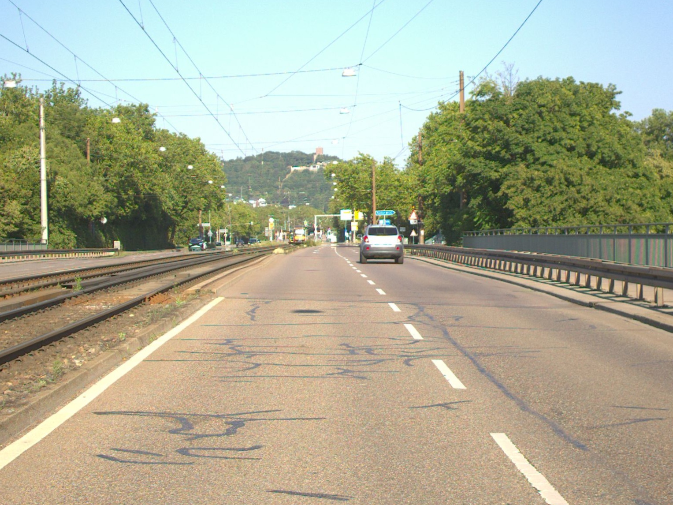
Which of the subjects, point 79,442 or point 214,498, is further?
point 79,442

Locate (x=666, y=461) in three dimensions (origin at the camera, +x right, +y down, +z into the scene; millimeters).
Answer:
(2181, 1372, 9993)

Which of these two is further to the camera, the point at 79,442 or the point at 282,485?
the point at 79,442

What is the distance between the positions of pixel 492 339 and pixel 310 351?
10.0ft

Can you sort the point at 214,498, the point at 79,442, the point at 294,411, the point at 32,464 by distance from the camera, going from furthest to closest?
the point at 294,411 > the point at 79,442 > the point at 32,464 > the point at 214,498

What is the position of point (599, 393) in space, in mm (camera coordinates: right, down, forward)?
(2432, 1292, 13976)

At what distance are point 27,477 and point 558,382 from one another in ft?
23.0

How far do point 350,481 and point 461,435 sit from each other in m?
2.13

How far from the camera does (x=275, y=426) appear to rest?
11649 mm

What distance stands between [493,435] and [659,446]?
1222mm

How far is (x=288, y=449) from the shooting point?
1046 centimetres

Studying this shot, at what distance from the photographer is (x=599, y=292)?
30223mm

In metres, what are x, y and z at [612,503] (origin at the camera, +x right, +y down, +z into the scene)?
(1.55, 1.40, 8.48)

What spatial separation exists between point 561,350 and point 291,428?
7.65 metres

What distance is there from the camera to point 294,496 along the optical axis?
342 inches

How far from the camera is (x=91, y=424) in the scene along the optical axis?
11.6 meters

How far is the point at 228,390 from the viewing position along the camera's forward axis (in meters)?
14.3

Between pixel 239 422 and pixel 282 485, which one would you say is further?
pixel 239 422

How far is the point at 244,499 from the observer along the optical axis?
27.9ft

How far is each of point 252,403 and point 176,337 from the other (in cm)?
722

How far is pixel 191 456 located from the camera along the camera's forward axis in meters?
10.2

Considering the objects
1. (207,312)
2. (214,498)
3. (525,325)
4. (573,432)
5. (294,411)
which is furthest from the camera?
(207,312)

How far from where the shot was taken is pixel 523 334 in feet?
68.1
